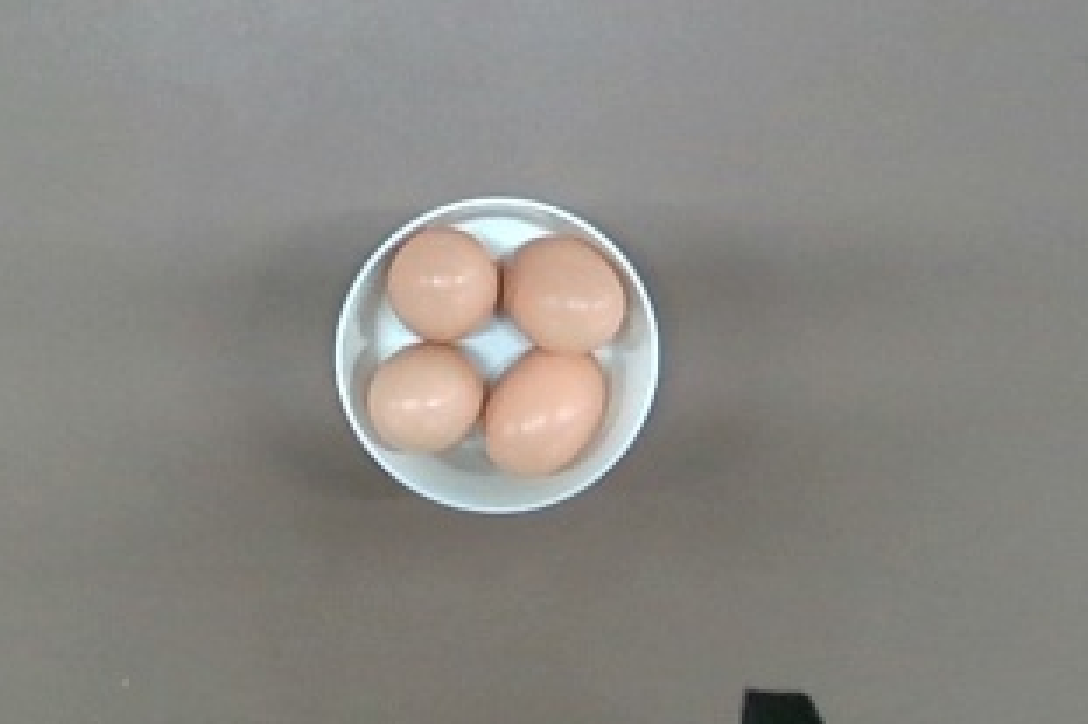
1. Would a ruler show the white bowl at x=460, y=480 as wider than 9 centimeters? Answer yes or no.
Yes.
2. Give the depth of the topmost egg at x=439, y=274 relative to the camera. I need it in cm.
About 49.4 centimeters.
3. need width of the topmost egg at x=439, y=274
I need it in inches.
About 1.6 inches.
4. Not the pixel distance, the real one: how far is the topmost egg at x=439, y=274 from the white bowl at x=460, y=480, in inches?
About 3.4 inches.
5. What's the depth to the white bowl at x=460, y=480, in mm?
About 521 millimeters.
